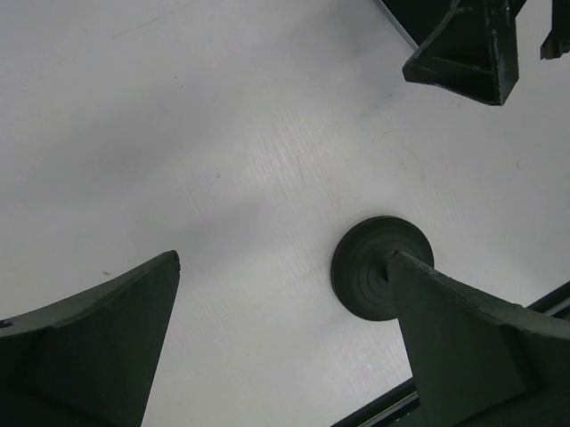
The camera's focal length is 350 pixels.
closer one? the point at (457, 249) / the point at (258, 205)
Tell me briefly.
Looks like the point at (258, 205).
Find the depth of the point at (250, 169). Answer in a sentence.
It's roughly 12.8 inches from the lens.
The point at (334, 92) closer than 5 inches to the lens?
nope
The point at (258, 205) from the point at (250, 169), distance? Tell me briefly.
Around 1.3 inches.
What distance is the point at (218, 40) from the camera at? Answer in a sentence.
That's 11.8 inches.
